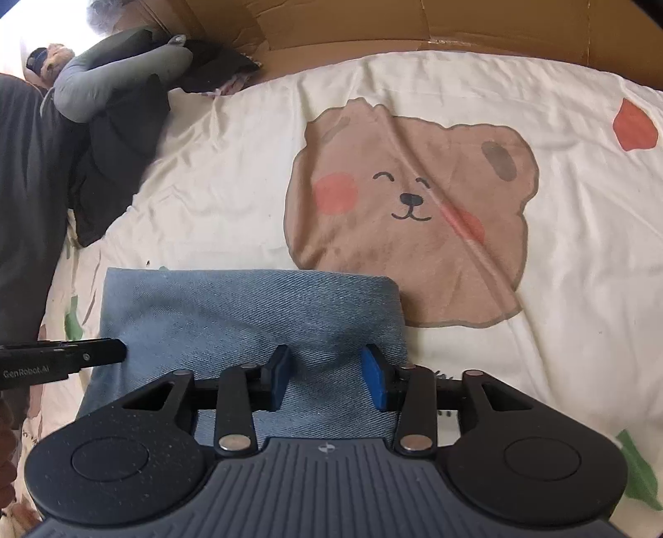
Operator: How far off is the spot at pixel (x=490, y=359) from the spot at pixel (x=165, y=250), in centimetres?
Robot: Approx. 29.9 cm.
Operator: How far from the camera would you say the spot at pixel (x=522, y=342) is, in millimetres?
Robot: Approx. 143 mm.
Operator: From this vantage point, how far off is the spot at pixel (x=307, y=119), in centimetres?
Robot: Approx. 26.4 cm.
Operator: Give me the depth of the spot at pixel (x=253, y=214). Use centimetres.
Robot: Approx. 24.4 cm.
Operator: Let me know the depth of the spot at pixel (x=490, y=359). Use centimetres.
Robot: Approx. 14.9 cm.
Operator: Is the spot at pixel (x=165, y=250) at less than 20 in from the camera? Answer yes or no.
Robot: Yes.
